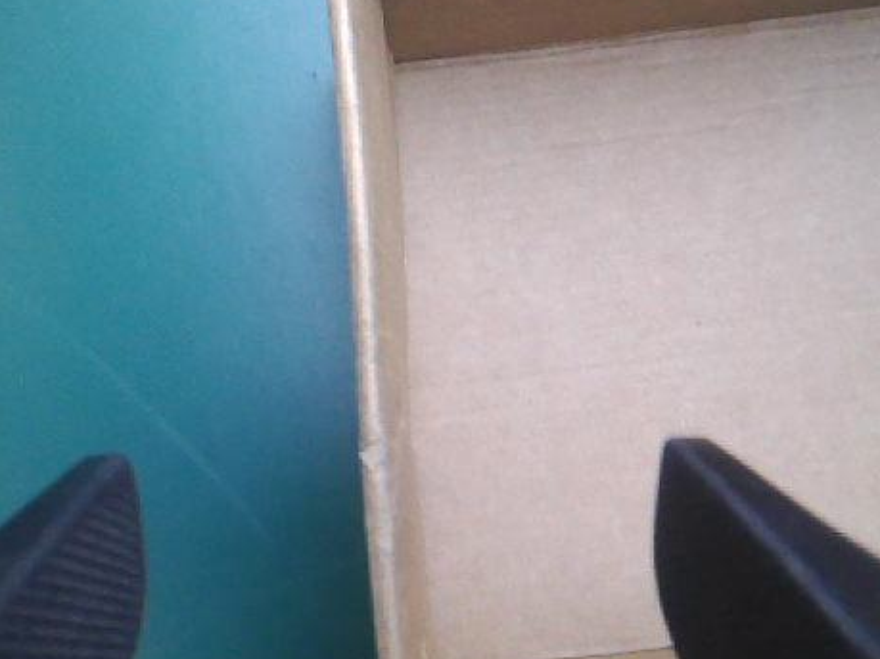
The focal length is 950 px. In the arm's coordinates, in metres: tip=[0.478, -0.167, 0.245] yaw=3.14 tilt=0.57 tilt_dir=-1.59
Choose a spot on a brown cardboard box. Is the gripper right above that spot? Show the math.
Brown cardboard box: pixel (673, 102)
Going straight down, the gripper lands at: (390, 487)
Error right in the picture ~ 0.086 m
Error up in the picture ~ 0.107 m
Picture right, in the arm's axes = (cos(yaw), sin(yaw)) = (cos(3.14), sin(3.14)) = (-1.000, 0.002)
Picture up, in the arm's axes = (-sin(yaw), cos(yaw)) = (-0.002, -1.000)
Move = error right * picture right + error up * picture up = 0.086 * (-1.000, 0.002) + 0.107 * (-0.002, -1.000) = (-0.086, -0.107) m
Target = tip + move = (0.478, -0.167) + (-0.086, -0.107) = (0.392, -0.274) m
Length of the move = sqrt((-0.086)**2 + (-0.107)**2) = 0.137 m
Lined up (within 0.02 m)? 0.137 >= 0.02, so no
